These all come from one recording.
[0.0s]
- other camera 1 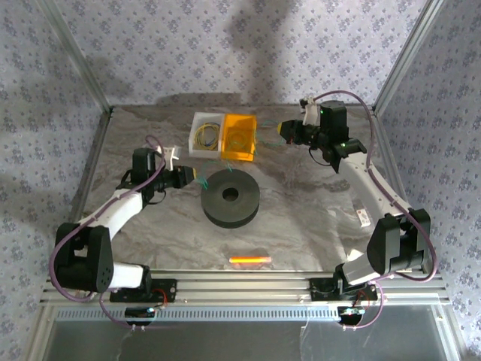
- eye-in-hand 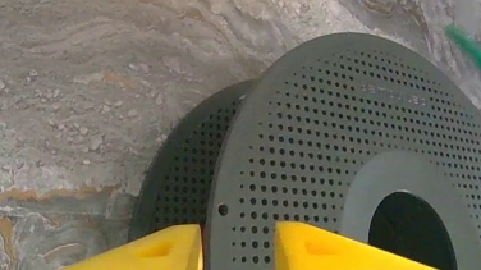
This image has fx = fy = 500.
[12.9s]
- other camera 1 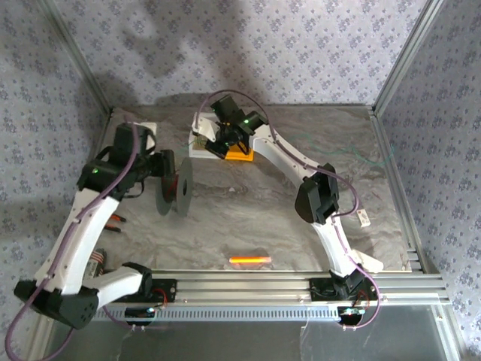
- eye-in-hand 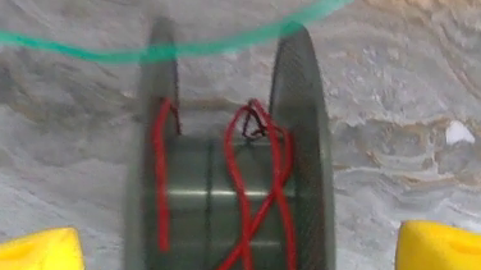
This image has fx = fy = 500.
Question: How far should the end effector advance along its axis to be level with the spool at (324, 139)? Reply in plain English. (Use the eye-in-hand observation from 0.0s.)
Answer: About 3.8 in along the axis.

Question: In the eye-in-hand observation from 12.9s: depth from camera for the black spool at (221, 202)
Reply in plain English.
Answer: Maybe 7.9 in.

